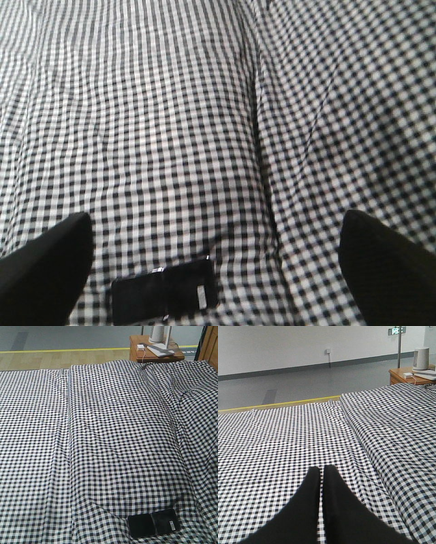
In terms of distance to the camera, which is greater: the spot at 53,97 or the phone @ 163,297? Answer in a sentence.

Comparing the spot at 53,97 with the phone @ 163,297, the object at greater depth is the spot at 53,97.

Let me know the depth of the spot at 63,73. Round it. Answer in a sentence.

From the look of it, the spot at 63,73 is 31 in from the camera.

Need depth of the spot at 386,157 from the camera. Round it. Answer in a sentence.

From the lens, the spot at 386,157 is about 23 in away.

